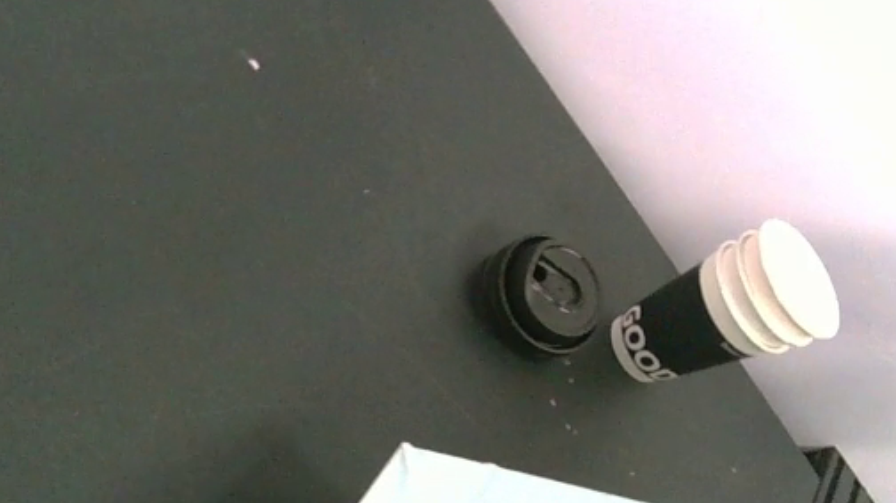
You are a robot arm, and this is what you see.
(1) If the camera wanted to lean toward the cup, which way would it lean, right or left?
A) left
B) right
Solution: B) right
(2) Imagine showing someone this image flipped left-to-right; which object would they see farther left, the cup or the black lid?
A) the cup
B) the black lid
Solution: A) the cup
